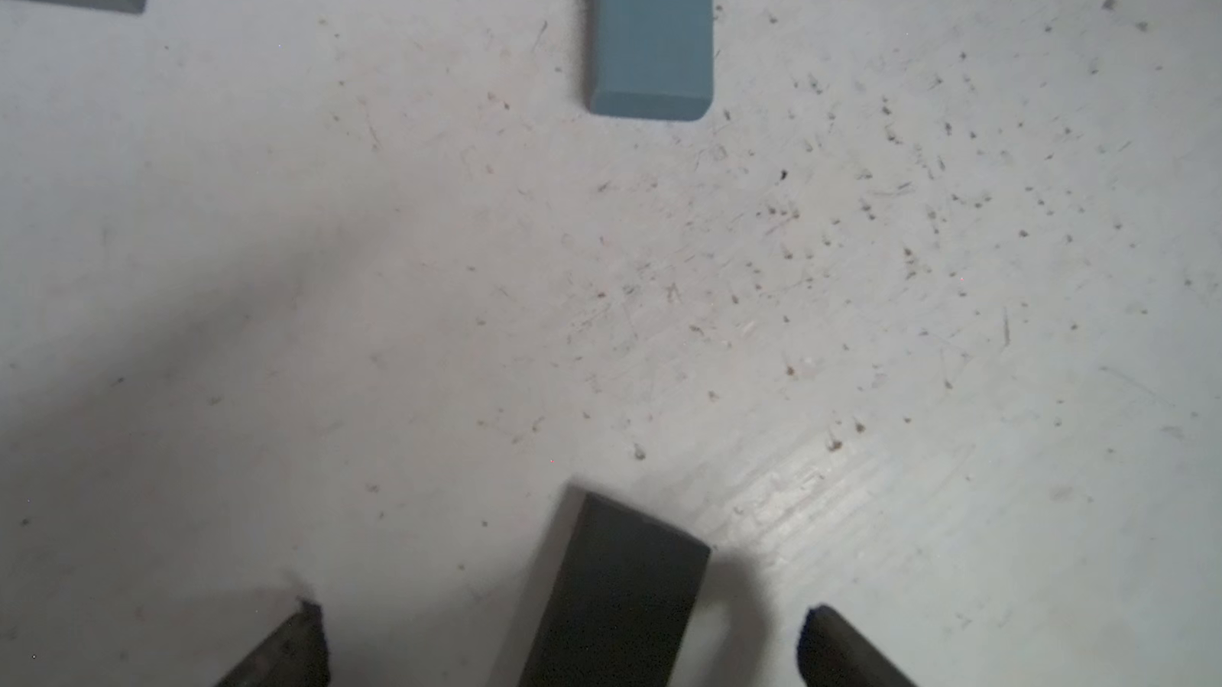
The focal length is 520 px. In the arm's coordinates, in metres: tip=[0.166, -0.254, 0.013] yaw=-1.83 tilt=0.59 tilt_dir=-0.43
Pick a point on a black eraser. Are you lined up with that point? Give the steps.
Black eraser: pixel (607, 646)
Going straight down, the gripper lands at: (557, 631)
Error right in the picture ≈ 0.009 m
Error up in the picture ≈ -0.002 m
Picture right, in the arm's axes = (cos(yaw), sin(yaw)) = (cos(-1.83), sin(-1.83)) = (-0.256, -0.967)
Picture up, in the arm's axes = (-sin(yaw), cos(yaw)) = (0.967, -0.256)
Move = error right × picture right + error up × picture up = 0.009 × (-0.256, -0.967) + (-0.002) × (0.967, -0.256) = (-0.004, -0.008) m
Goal = tip + move = (0.166, -0.254) + (-0.004, -0.008) = (0.162, -0.262) m
Length of the move = √((-0.004)² + (-0.008)²) = 0.009 m
Lined up (within 0.02 m)? 0.009 < 0.02, so yes
